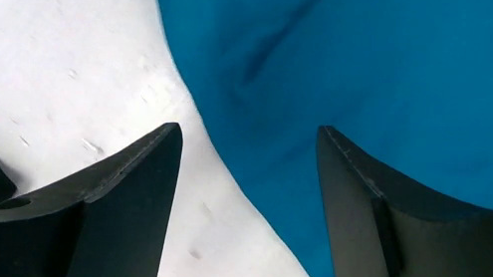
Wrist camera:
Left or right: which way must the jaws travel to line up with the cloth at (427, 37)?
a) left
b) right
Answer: b
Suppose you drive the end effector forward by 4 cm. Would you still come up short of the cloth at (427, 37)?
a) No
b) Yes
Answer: b
